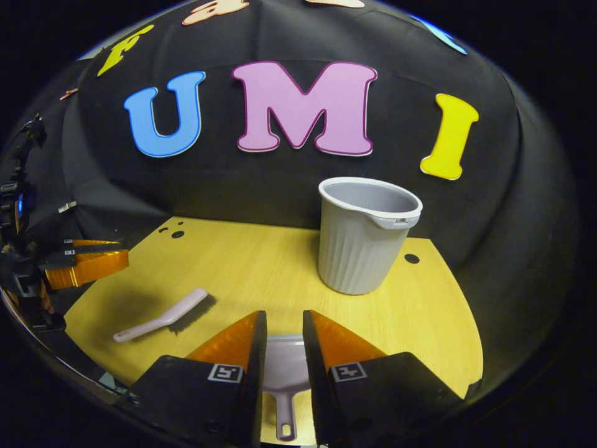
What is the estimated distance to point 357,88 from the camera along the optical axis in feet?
1.176

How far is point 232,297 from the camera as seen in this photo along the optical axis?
48.8 centimetres

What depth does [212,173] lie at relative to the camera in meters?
0.600

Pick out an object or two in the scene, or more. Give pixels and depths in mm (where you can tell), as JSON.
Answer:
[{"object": "bench", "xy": [254, 267], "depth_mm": 600}, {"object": "bin", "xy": [364, 233], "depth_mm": 350}, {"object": "broom", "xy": [163, 318]}]

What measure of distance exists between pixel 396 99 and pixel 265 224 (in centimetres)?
67.8

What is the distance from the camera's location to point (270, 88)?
38.4 cm

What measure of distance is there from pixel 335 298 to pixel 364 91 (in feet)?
1.976

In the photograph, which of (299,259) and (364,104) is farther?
(299,259)

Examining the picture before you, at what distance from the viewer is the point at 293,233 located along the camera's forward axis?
78.0cm

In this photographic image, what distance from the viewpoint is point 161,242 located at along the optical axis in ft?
2.282

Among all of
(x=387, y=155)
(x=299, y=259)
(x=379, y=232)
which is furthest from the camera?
(x=299, y=259)

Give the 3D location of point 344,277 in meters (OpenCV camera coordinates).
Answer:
(0.109, 0.140, 0.444)

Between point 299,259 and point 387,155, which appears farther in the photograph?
point 299,259

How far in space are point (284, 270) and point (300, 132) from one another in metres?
0.451

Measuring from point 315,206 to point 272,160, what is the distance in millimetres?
223

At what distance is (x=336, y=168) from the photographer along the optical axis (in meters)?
0.533

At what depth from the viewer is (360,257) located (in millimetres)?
388

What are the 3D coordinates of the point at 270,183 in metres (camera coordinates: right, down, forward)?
(-0.086, -0.144, 0.610)
